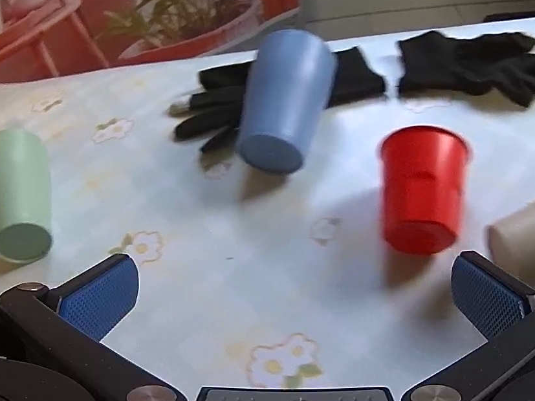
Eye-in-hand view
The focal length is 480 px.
**Question:** If the arm on the image's right takes whichever of the two is further right, which does it take, the green cup at pixel x=17, y=202 or the black gloves?
**Answer:** the black gloves

**Question:** If the image were wrongly displayed as its mirror image, which way would one look from the green cup at pixel x=17, y=202 to find the black gloves, right or left?
**Answer:** left

**Question:** If this photo were flipped upside down, would the black gloves appear above the red cup at pixel x=424, y=186?
**Answer:** no

**Question:** Pushing the red cup at pixel x=424, y=186 from its left side in the image, would it travel toward the edge or the middle of the photo?
**Answer:** the edge

